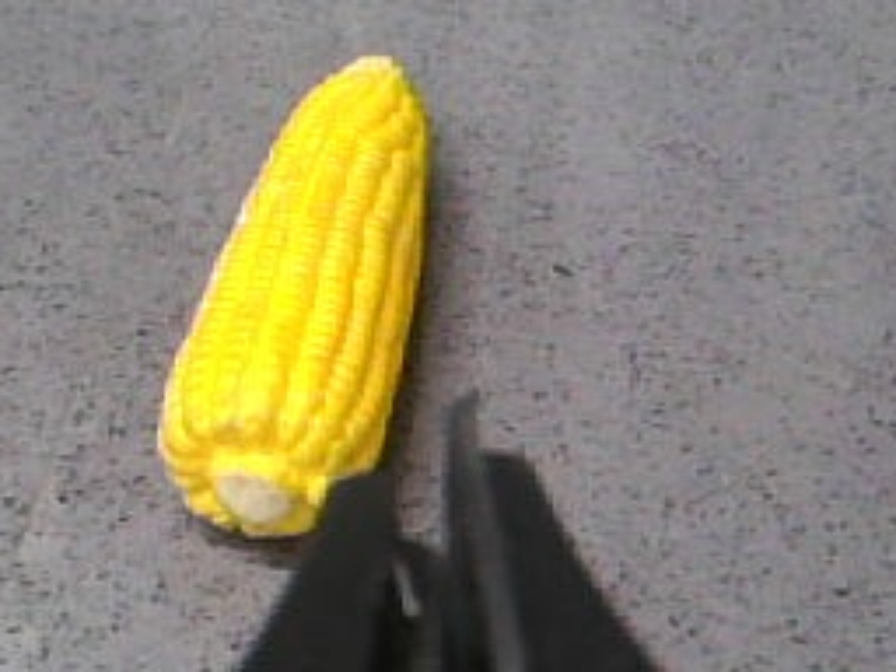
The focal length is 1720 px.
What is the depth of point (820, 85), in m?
0.567
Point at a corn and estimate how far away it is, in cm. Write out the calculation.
Location: (285, 376)
Opposite edges: (213, 272), (408, 316)
Span in the image = √((408 − 213)² + (316 − 272)²) = 200 px
Physical span ≈ 4.8 cm
Distance = focal length × physical span / span in the image = 1720 × 4.8 / 200 = 41.3 cm
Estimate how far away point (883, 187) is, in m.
0.520
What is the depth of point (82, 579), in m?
0.389
